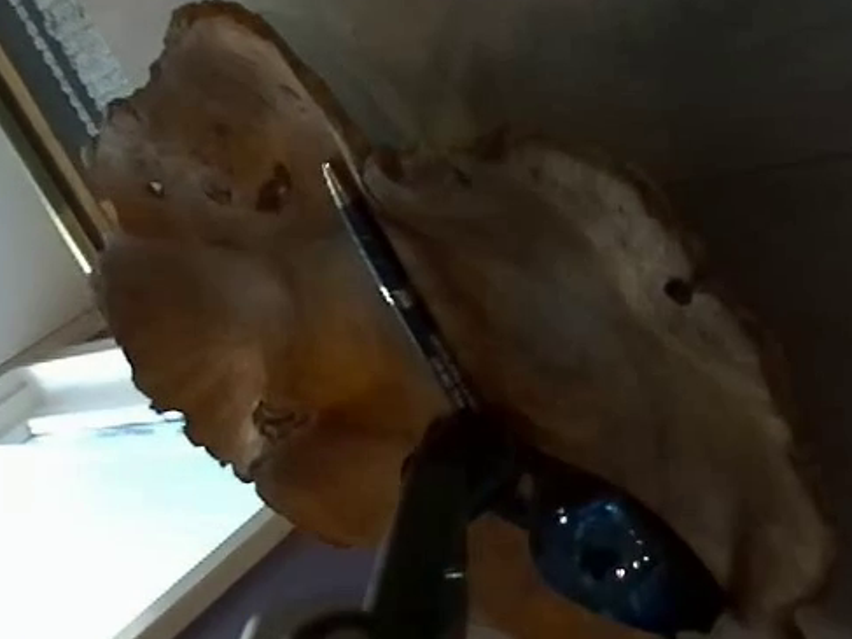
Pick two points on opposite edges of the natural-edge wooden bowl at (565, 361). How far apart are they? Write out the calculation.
Actual size: about 28.4 cm
Opposite edges: (96, 140), (831, 558)
Size in pixels = sqrt((831 - 96)^2 + (558 - 140)^2) = 846 px
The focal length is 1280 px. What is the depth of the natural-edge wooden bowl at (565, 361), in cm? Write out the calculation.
Distance = focal length * actual size / size in pixels = 1280 * 28.4 / 846 = 43.0 cm
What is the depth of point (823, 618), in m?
0.490
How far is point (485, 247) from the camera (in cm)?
42.7
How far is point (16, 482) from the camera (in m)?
1.556
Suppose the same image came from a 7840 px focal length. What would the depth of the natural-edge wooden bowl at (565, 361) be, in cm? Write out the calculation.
Distance = focal length * actual size / size in pixels = 7840 * 28.4 / 846 = 263.2 cm
